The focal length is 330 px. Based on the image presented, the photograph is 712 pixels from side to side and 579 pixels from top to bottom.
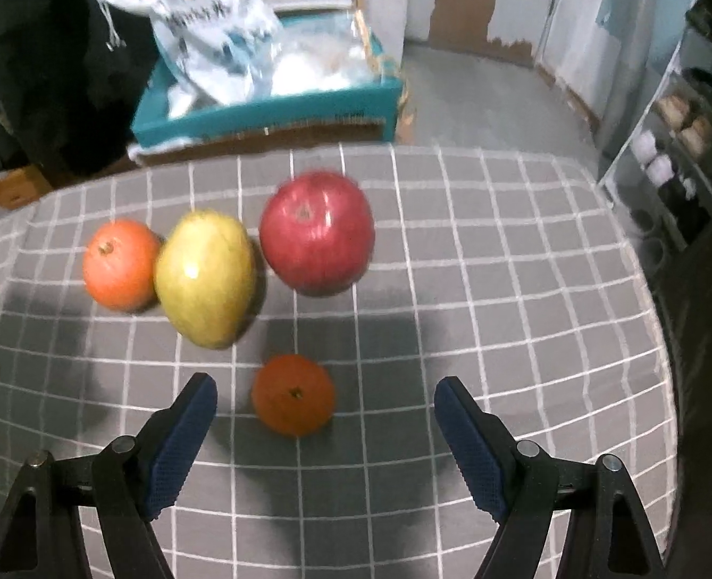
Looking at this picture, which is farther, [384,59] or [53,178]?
[53,178]

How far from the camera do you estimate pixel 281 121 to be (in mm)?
356

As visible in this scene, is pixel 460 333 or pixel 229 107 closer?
pixel 460 333

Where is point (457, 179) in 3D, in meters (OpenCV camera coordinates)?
(0.084, -0.089, 0.249)

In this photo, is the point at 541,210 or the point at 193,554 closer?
the point at 193,554

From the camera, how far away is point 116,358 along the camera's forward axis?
184 mm

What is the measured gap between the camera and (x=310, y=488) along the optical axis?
16.4 cm

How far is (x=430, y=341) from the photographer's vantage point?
20.9 centimetres

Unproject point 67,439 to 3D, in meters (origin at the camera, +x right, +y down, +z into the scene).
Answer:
(-0.204, 0.110, 0.148)

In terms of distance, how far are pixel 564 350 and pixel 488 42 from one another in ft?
5.246

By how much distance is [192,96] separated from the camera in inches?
14.90

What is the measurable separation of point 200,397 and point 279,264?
105 millimetres

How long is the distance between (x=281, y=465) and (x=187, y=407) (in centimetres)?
11.1

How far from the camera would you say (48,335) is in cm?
17.6

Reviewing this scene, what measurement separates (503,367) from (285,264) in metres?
0.156

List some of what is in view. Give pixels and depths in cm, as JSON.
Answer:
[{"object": "yellow-green mango-shaped fruit", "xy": [204, 278], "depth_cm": 15.8}, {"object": "small tangerine", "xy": [293, 402], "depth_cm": 15.2}, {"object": "glossy red apple", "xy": [317, 231], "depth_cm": 17.2}]

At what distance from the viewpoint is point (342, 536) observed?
15.0 cm

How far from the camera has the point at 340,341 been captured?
207 mm
